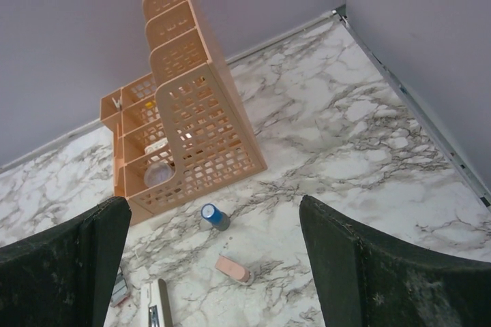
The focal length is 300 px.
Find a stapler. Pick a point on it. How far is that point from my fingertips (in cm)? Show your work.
Where the fingertips would meet: at (212, 202), depth ≈ 14.9 cm
Stapler: at (156, 311), depth ≈ 49.2 cm
Forward = object depth − fingertip depth = 49.2 − 14.9 = 34.3 cm
Right of the fingertips ≈ -10.7 cm
Down from the fingertips ≈ 22.7 cm
Total distance = √(forward² + right² + down²) = √(34.3² + (-10.7)² + 22.7²) = 42.5 cm
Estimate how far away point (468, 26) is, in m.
0.363
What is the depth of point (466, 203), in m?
0.421
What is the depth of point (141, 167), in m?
0.606
